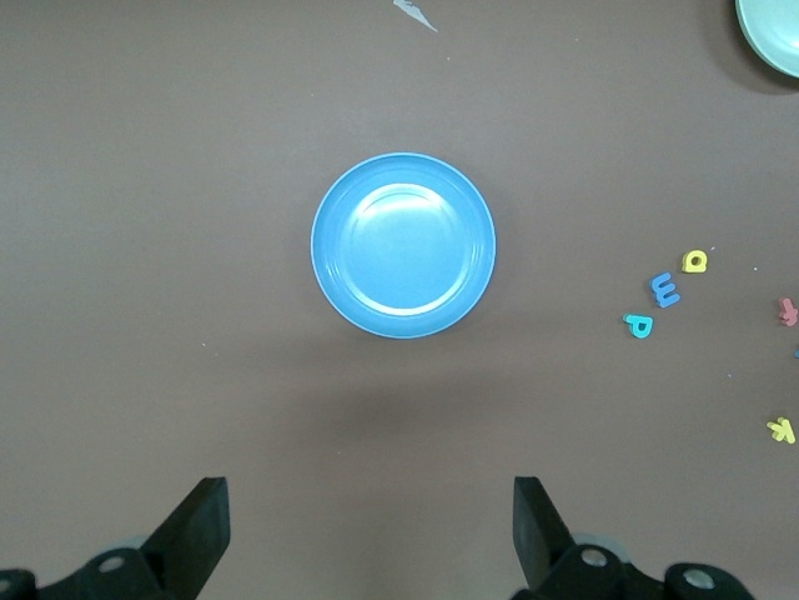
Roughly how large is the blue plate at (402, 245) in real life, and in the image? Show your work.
Physical span ~ 19.9 cm
Edges: (310, 246), (496, 246)
Span in pixels = 496 - 310 = 186 px
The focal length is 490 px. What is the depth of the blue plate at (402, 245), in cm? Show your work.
Distance = focal length * physical span / span in pixels = 490 * 19.9 / 186 = 52.4 cm
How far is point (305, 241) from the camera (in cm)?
53.9
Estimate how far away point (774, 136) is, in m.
0.528
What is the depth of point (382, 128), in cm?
52.1
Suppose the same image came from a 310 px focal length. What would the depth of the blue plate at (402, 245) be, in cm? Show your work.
Distance = focal length * physical span / span in pixels = 310 * 19.9 / 186 = 33.2 cm
